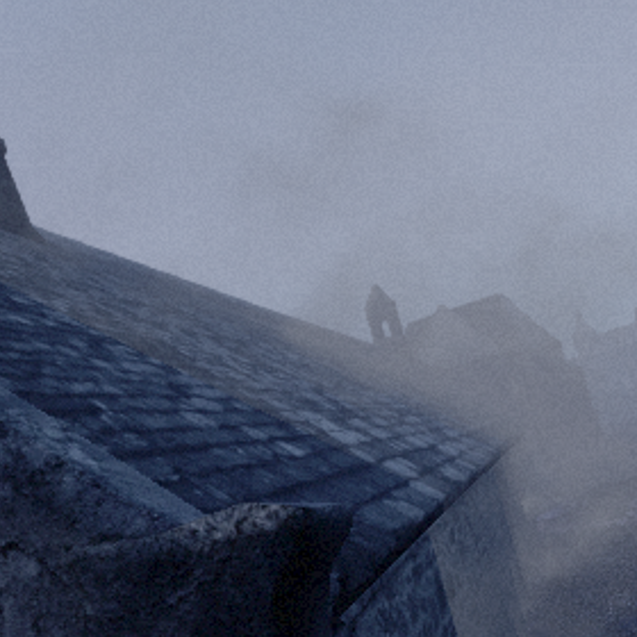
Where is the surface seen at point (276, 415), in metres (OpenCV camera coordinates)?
(-0.38, 0.89, 6.47)

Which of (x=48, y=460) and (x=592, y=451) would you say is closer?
(x=48, y=460)

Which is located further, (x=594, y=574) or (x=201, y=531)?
(x=594, y=574)

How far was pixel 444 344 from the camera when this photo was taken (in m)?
51.8

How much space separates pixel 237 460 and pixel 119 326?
125 inches

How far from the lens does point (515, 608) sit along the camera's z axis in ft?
35.0

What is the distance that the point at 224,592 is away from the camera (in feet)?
6.33

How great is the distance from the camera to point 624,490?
2129 centimetres

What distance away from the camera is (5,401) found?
259cm

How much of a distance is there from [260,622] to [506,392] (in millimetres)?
49255

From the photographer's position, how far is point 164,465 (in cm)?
362

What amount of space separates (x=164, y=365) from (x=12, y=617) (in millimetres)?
4139

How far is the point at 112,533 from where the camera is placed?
2119 millimetres

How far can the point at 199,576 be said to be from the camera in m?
1.97

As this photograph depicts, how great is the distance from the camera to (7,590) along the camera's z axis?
86.5 inches

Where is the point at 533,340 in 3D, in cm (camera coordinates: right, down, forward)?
(1456, 201, 5298)

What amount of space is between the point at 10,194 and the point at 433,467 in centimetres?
800

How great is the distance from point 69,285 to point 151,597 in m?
6.65

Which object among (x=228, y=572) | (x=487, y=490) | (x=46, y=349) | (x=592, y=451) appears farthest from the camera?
(x=592, y=451)

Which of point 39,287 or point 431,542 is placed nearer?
point 431,542

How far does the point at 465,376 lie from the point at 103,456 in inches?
1931

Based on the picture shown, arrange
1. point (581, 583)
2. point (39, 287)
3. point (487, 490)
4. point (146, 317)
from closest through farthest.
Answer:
1. point (39, 287)
2. point (146, 317)
3. point (487, 490)
4. point (581, 583)

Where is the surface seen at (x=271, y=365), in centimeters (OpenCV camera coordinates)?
(-65, 68, 986)
